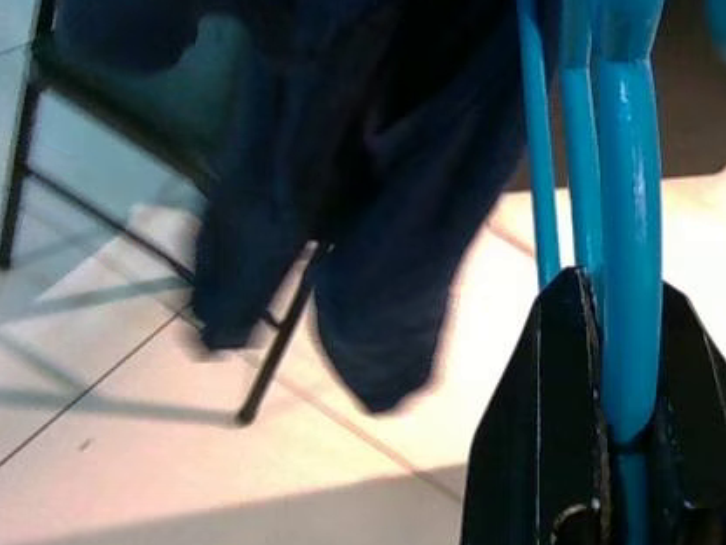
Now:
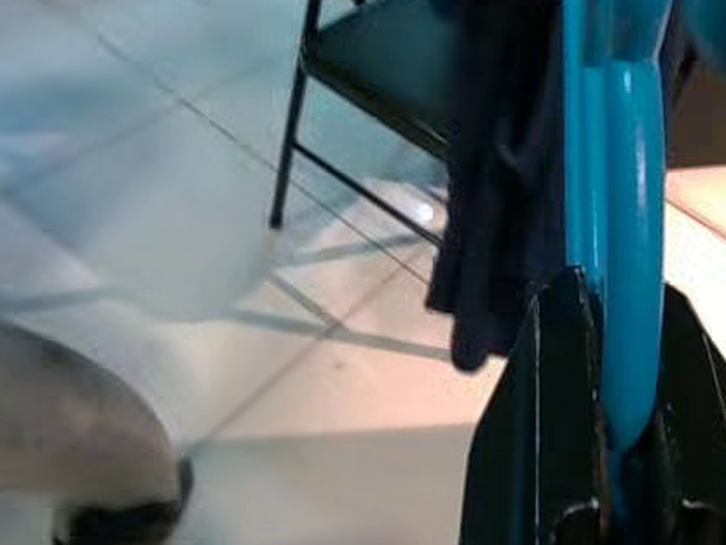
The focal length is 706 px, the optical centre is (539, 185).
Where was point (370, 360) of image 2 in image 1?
[129, 434]
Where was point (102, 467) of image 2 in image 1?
out of view
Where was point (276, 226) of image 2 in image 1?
[4, 267]
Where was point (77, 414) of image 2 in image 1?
out of view
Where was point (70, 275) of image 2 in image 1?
out of view
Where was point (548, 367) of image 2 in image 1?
on the gripper
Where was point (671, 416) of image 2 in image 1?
on the gripper
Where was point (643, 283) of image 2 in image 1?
on the gripper
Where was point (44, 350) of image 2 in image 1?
out of view
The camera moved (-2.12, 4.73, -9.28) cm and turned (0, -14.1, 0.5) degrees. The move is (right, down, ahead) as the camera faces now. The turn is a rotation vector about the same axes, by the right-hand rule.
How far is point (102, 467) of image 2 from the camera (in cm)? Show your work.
Same point in image 1: out of view, so can't triangulate
Estimated depth ≈ 49.4 cm
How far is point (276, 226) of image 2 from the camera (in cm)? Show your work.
Same point in image 1: (4, 267)
Lens distortion: small
Without the rotation = (4, 267) rotated by (0, 14.1, -0.5) degrees = (239, 259)
Parallax in x = 239 - 276 = -37 px
Pixels from centre = 239 - 539 = -300 px
Depth = (focal length * move right - pixels from centre * move ahead) / parallax = (706 * (-2.12) - (-300) * (-9.28)) / (-37) = (-1496.72 - 2784) / (-37) = -4280.72 / (-37) = 115.7 cm
